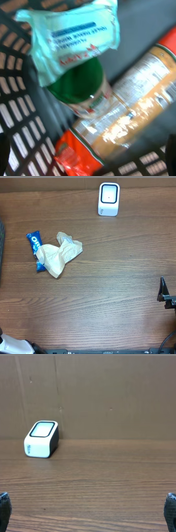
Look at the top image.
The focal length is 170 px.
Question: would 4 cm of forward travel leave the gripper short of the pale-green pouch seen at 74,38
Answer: yes

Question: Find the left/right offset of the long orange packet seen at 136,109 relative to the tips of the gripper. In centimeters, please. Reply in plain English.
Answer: The horizontal offset in the image from the tool tip to the long orange packet seen at 136,109 is 7.4 cm right.

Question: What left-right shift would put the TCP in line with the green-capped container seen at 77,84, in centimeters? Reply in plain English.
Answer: Measured sideways from the fingers, the position of the green-capped container seen at 77,84 is 0.8 cm left.

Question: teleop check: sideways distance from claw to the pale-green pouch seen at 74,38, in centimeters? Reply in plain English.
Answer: The lateral offset of the pale-green pouch seen at 74,38 from the gripper fingertips is 1.1 cm left.

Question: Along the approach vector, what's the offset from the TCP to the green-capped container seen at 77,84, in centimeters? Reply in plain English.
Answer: Along the gripper's pointing direction, the green-capped container seen at 77,84 lies ahead of the fingertips by 8.7 cm.

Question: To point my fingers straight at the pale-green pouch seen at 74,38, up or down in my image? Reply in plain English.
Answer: For the fingers to point right at the pale-green pouch seen at 74,38, the wrist-cam view says move up.

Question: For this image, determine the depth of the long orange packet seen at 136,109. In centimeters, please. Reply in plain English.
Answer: The distance from the camera to the long orange packet seen at 136,109 is 24.0 cm.

